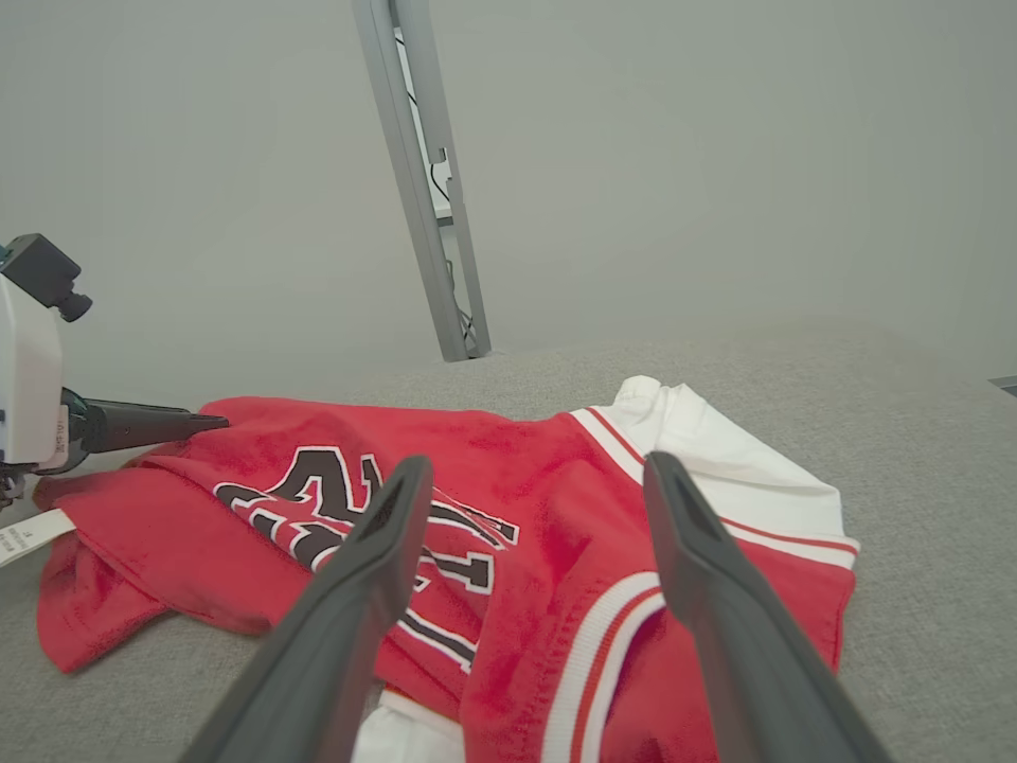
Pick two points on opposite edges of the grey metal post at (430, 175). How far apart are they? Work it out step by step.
Physical span: about 7.4 cm
Opposite edges: (397, 182), (459, 171)
Apparent span = sqrt((459 - 397)^2 + (182 - 171)^2) = 63 px
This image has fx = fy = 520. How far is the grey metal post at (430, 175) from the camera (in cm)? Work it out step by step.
Depth = focal length * physical span / apparent span = 520 * 7.4 / 63 = 61.1 cm
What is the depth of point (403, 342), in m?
0.705
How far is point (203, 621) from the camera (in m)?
0.207
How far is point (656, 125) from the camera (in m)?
0.591
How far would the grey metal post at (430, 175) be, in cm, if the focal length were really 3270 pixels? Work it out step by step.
Depth = focal length * physical span / apparent span = 3270 * 7.4 / 63 = 384.1 cm
